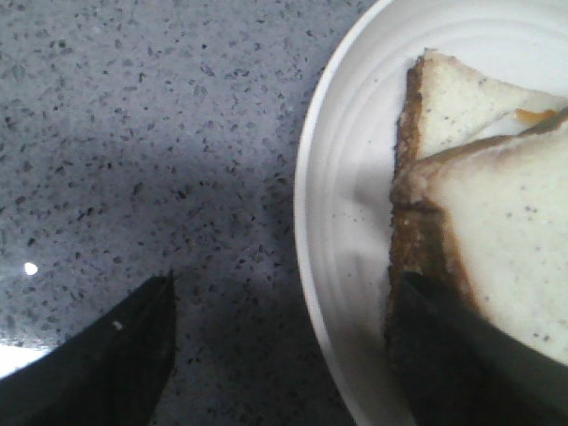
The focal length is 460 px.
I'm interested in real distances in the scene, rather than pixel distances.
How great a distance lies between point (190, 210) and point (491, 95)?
10.9cm

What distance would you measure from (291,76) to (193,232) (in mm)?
65

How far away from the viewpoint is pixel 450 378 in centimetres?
8.8

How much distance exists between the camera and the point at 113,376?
8.2 cm

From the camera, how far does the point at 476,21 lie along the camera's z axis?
0.175m

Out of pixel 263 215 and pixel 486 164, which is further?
pixel 263 215

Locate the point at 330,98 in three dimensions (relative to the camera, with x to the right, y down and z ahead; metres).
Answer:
(0.014, -0.035, 0.140)

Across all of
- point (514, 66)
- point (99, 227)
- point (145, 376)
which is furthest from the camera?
point (514, 66)

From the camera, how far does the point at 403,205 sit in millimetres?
121

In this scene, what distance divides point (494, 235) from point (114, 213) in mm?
106

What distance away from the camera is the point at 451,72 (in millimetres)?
157

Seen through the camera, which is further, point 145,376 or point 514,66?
point 514,66

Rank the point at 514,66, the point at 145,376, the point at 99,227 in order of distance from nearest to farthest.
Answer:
1. the point at 145,376
2. the point at 99,227
3. the point at 514,66

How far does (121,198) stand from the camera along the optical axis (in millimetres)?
140

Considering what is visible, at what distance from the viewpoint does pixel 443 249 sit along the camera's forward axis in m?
0.116

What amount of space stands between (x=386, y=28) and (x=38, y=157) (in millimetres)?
117

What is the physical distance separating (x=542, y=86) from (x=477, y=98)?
1.97 inches

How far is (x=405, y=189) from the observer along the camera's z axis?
0.381 ft

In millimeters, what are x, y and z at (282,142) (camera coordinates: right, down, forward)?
(-1, -24, 157)

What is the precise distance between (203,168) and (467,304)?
87 millimetres

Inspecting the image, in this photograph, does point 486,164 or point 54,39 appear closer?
point 486,164

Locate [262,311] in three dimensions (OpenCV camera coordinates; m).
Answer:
(-0.007, 0.031, 0.146)

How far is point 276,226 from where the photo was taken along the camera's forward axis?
151 mm
